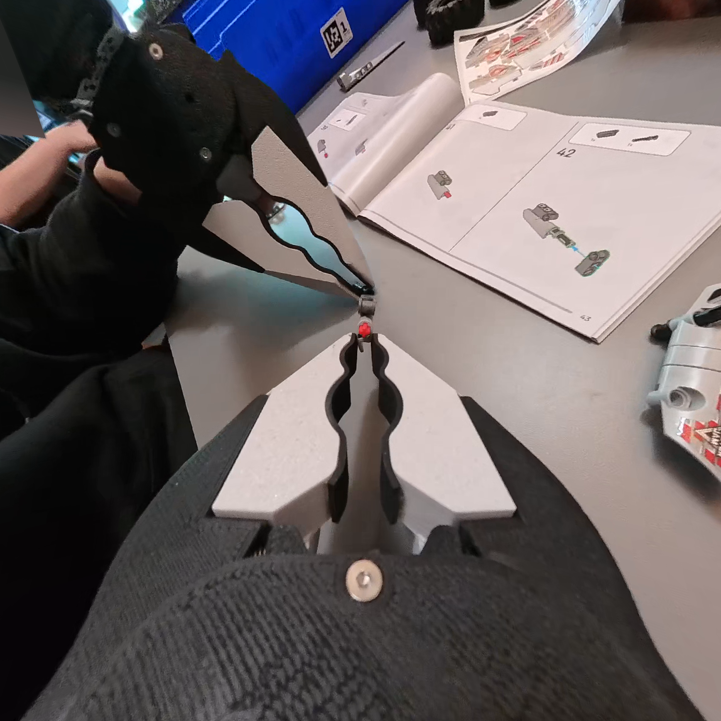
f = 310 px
foreground pick, the spot at pixel (x=224, y=174) vs the spot at pixel (x=33, y=255) ... The spot at pixel (x=224, y=174)
the spot at pixel (x=102, y=351) range from camera ... 13 inches
greater camera distance (the spot at pixel (x=414, y=397), the spot at pixel (x=487, y=479)) ... The spot at pixel (x=414, y=397)
the spot at pixel (x=41, y=571) distance from lens ... 7 inches
